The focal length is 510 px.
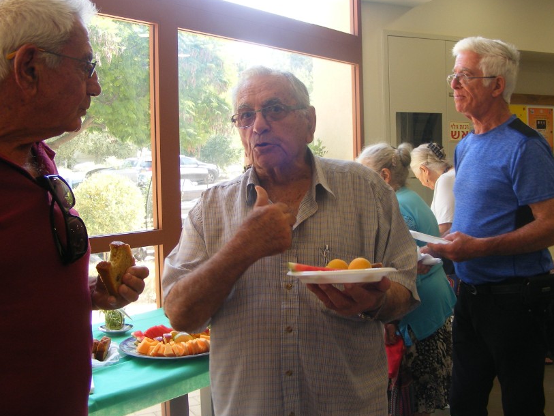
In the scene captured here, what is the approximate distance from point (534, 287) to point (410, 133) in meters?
3.17

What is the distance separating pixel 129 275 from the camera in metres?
1.37

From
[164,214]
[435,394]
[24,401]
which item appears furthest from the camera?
[164,214]

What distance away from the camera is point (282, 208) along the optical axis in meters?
1.19

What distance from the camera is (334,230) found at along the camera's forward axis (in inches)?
54.9

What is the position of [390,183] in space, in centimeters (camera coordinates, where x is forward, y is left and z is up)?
(278, -63, 14)

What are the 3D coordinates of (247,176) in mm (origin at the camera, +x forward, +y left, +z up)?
(1521, 88, 93)

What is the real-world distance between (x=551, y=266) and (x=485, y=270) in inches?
11.3

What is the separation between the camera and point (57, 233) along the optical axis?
114 cm

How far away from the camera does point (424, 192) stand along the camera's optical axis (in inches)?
205

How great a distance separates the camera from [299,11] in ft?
13.8

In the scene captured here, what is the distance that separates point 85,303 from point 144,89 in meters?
2.28

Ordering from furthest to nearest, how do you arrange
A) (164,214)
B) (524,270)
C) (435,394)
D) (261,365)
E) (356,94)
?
(356,94) → (164,214) → (435,394) → (524,270) → (261,365)

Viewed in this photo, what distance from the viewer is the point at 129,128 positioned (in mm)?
3175

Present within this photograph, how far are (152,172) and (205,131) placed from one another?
1.66 feet

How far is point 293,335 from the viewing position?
4.32ft

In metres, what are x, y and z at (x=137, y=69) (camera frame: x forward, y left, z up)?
(3.19, 0.88, 0.88)

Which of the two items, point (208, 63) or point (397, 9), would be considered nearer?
point (208, 63)

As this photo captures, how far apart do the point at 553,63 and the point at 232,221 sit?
6444 millimetres

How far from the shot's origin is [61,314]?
1120 millimetres

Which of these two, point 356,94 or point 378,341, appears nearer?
point 378,341

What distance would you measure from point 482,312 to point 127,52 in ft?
8.15
